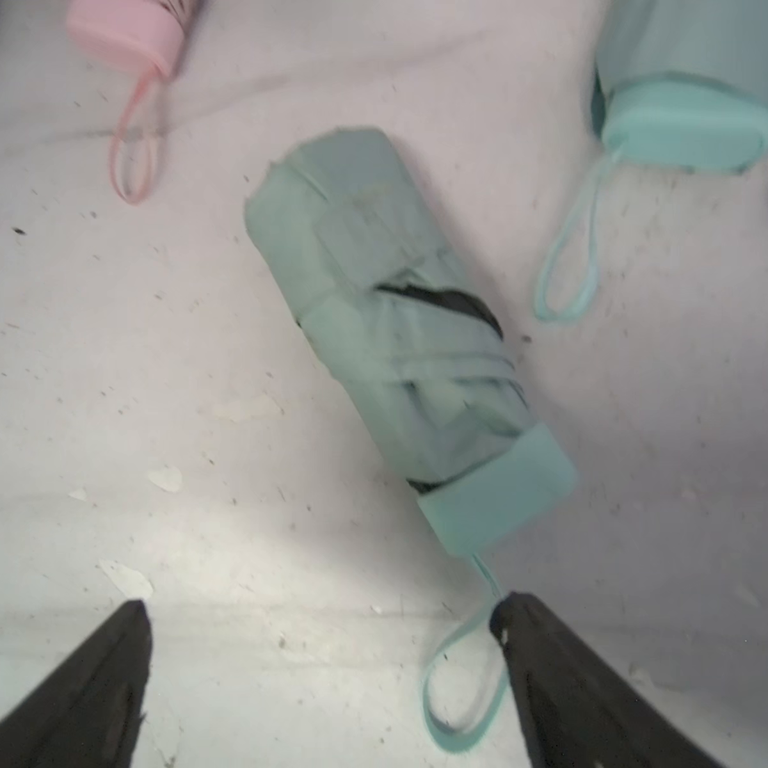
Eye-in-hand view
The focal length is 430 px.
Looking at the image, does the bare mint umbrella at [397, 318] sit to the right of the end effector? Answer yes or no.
yes

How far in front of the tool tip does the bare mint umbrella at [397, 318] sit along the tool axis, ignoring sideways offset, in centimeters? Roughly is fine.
about 9 cm

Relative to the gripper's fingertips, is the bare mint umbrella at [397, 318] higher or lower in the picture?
higher

